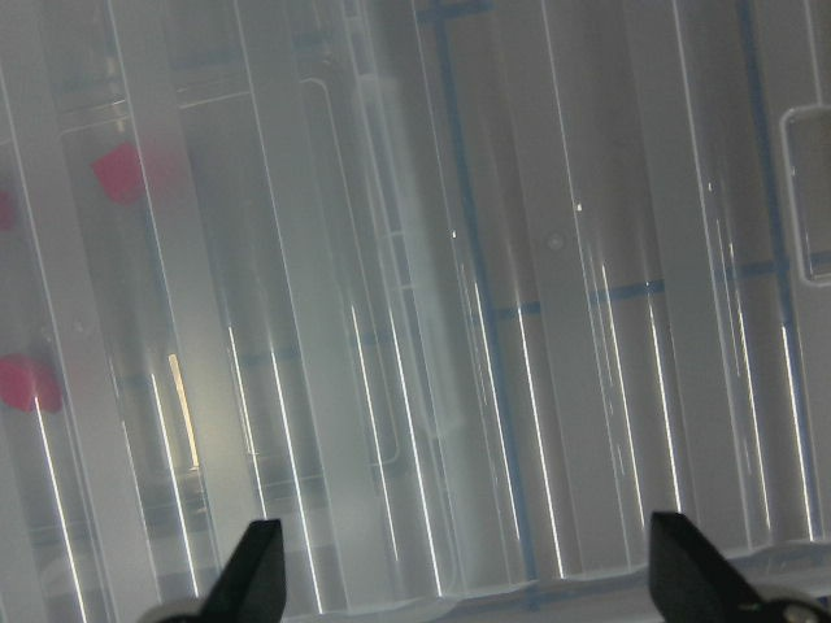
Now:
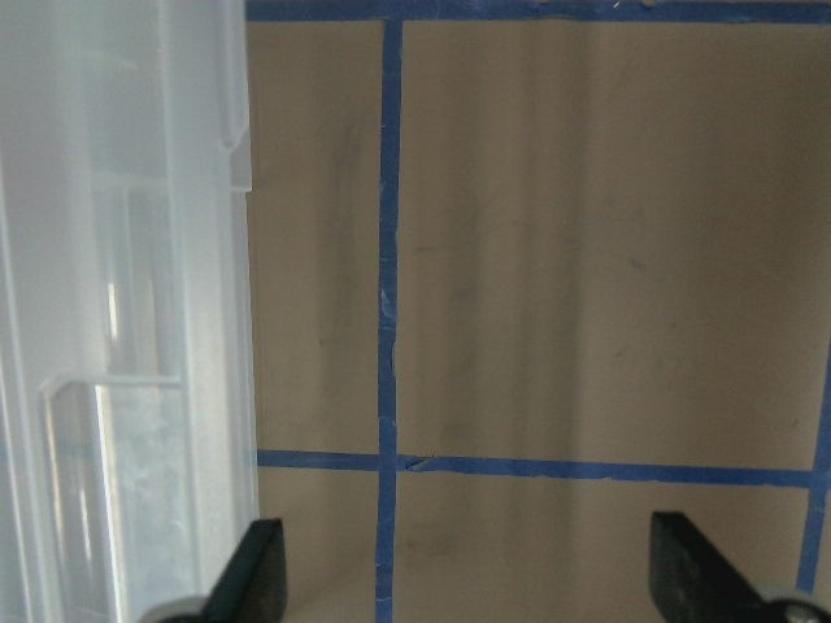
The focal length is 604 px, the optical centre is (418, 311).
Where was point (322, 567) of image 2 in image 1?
[456, 407]
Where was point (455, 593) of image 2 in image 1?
[553, 405]
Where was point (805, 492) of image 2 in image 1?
[774, 277]
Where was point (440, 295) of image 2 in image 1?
[501, 192]
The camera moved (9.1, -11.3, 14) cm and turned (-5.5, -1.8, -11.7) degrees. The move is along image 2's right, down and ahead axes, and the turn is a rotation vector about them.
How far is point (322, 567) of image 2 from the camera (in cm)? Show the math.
In image 1: (456, 407)
Lens distortion: small
Corrected for the turn = (456, 407) rotated by (5.5, 1.8, 11.7) degrees = (460, 356)
Shift in y = 356 - 567 = -211 px
Pixels from centre = 356 - 311 = 45 px
Depth = (focal length * move down - pixels from centre * move ahead) / shift = (604 * (-11.3) - 45 * 14) / (-211) = (-6825.2 - 630) / (-211) = -7455.2 / (-211) = 35.3 cm
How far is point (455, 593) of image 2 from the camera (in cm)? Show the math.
In image 1: (553, 405)
Lens distortion: small
Corrected for the turn = (553, 405) rotated by (5.5, 1.8, 11.7) degrees = (555, 374)
Shift in y = 374 - 593 = -219 px
Pixels from centre = 374 - 311 = 63 px
Depth = (focal length * move down - pixels from centre * move ahead) / shift = (604 * (-11.3) - 63 * 14) / (-219) = (-6825.2 - 882) / (-219) = -7707.2 / (-219) = 35.2 cm
